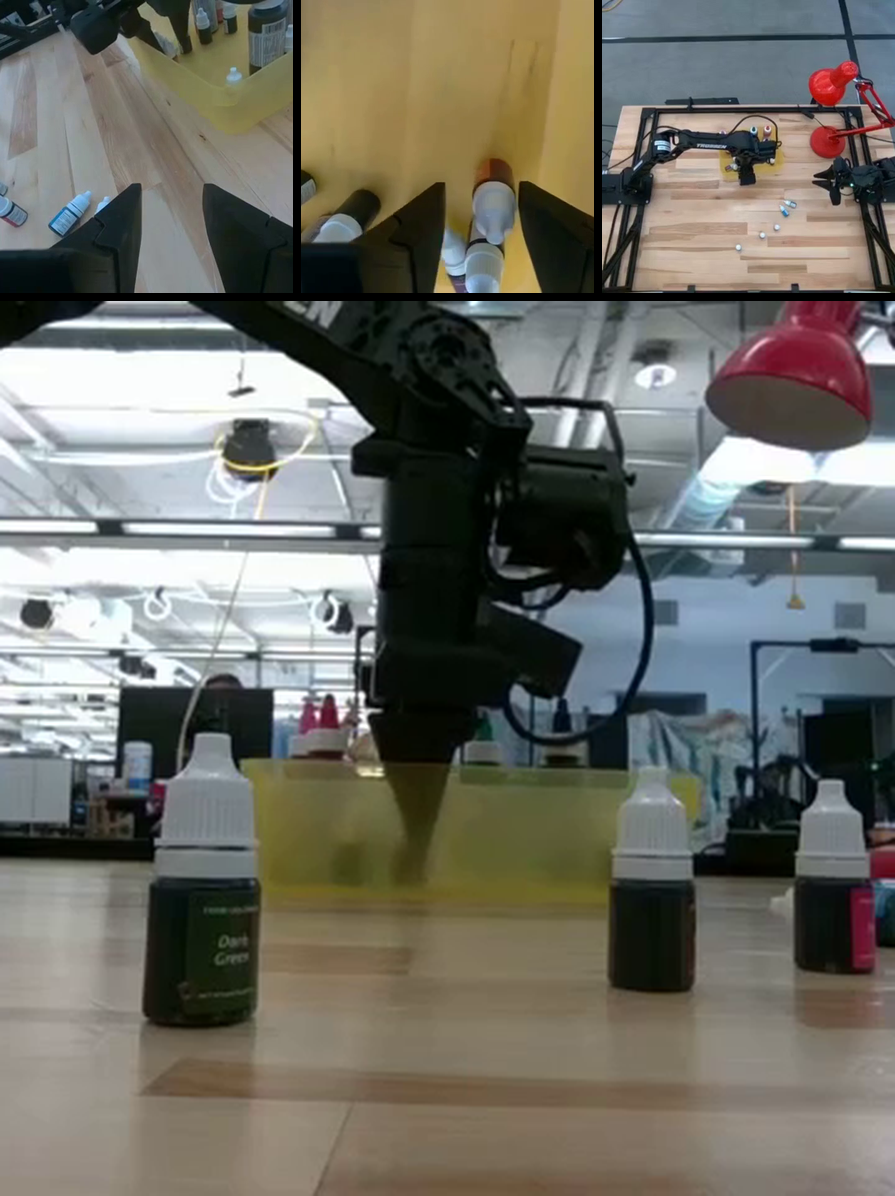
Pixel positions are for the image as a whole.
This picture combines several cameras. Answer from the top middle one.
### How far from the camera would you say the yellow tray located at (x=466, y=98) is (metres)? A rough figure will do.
Looks like 0.12 metres.

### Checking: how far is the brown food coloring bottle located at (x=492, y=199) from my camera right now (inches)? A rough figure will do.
Its depth is about 4 inches.

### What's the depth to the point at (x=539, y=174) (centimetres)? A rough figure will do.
It's roughly 13 centimetres from the lens.

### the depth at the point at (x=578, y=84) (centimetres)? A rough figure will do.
11 centimetres.

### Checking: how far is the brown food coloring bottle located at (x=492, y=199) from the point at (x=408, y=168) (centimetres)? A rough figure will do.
Straight line: 6 centimetres.

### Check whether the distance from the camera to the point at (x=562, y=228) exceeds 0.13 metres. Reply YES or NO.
NO

